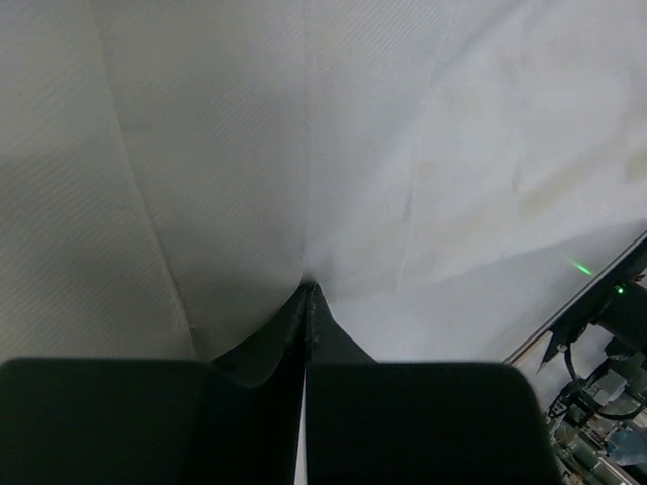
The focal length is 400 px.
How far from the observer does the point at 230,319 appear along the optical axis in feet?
0.447

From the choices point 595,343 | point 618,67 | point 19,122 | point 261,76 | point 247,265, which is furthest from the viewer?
point 595,343

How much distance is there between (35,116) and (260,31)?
0.164 feet

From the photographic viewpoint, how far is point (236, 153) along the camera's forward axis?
104mm

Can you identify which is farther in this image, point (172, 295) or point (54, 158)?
point (172, 295)

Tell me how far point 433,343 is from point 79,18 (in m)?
0.238

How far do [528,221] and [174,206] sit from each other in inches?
8.28

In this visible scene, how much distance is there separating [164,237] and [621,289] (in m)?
0.508

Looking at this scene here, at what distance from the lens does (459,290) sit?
231 millimetres

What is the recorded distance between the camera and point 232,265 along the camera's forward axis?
124 millimetres

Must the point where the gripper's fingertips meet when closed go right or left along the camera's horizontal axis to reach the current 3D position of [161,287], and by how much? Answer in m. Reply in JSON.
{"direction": "left", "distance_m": 0.040}

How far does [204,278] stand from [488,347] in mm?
284

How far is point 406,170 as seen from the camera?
14.9 centimetres

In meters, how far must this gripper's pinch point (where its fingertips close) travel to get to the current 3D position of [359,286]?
0.030

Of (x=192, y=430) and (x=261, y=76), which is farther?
(x=261, y=76)

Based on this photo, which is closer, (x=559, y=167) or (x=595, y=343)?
(x=559, y=167)

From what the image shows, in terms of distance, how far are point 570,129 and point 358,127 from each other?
0.149 m

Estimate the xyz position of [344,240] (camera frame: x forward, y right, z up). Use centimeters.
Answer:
(14.9, 0.8, 0.2)

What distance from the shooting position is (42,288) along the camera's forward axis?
9.2 centimetres

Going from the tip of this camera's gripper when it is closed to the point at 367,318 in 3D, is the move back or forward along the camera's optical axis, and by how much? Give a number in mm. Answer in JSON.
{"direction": "forward", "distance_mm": 38}

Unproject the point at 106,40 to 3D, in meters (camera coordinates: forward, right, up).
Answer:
(0.075, -0.042, 0.039)

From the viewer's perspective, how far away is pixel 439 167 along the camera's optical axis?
0.160 m

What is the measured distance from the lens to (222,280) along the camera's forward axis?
12.5cm

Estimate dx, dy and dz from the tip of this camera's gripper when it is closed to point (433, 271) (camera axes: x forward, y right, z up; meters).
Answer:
(0.050, 0.061, 0.004)

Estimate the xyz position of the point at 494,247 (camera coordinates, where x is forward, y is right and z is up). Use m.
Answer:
(0.227, 0.098, 0.000)

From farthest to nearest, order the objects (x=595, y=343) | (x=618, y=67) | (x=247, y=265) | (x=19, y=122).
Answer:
1. (x=595, y=343)
2. (x=618, y=67)
3. (x=247, y=265)
4. (x=19, y=122)

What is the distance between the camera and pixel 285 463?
7.4 cm
